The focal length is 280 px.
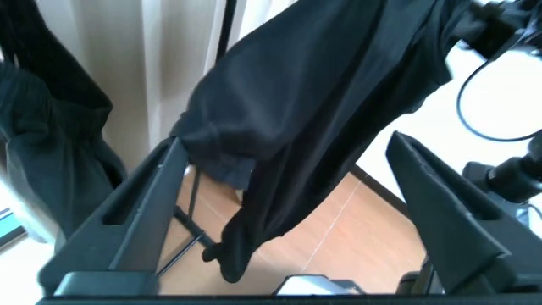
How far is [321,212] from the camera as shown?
1533 millimetres

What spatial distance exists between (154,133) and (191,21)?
0.417 m

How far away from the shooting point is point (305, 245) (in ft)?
4.545

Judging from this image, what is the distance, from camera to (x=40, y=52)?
0.357 meters

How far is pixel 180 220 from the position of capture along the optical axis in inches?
51.25

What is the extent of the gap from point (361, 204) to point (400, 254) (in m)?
0.335

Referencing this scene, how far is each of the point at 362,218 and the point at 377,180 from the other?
0.262m

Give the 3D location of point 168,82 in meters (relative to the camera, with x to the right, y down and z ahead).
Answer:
(-0.307, -0.216, 0.837)

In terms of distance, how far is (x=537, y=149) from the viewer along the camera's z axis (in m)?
0.518

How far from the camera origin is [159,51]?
734mm

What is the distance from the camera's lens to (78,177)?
0.276 meters

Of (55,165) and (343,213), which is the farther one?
(343,213)

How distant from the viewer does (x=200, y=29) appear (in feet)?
2.550

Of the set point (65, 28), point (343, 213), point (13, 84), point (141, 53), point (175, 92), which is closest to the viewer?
point (13, 84)

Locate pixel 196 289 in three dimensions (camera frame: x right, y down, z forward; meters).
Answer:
(-0.296, 0.565, 1.129)

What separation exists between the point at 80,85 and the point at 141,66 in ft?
1.269

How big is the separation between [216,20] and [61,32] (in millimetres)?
401

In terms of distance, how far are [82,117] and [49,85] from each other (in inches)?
4.82

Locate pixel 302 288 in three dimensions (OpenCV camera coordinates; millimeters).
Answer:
(125, 496, 997)

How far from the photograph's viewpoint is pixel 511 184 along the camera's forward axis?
0.561 meters

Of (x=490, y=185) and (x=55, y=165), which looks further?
(x=490, y=185)

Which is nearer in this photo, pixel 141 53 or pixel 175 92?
pixel 141 53

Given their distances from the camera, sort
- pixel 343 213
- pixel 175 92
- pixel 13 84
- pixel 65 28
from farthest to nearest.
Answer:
pixel 343 213, pixel 175 92, pixel 65 28, pixel 13 84
